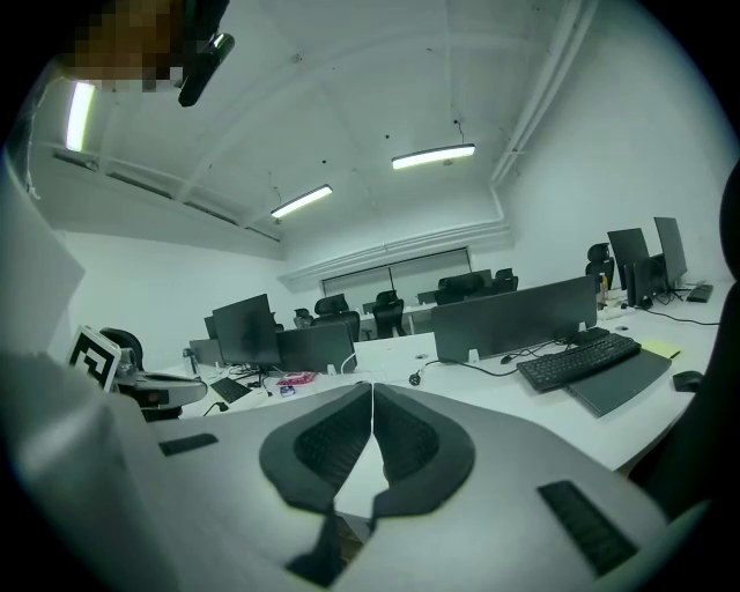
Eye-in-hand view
**Question:** From where this photo was taken, how far away is point <341, 180> in m?
**Answer:** approximately 2.94 m

**Question:** closest to cam between point <273, 304> and point <297, 300>?
**Answer:** point <273, 304>

**Question:** Looking at this photo, what's the depth of point <332, 199> in m?
**Answer:** approximately 3.42 m

**Question:** Looking at this photo, what's the depth of point <490, 198> in m?
**Answer:** approximately 2.96 m

**Question:** distance from camera to point <215, 228> in m?
**Answer:** approximately 2.67 m

**Question:** So is point <433, 238> further from the camera than 5.4 m, would you say?
**Answer:** no

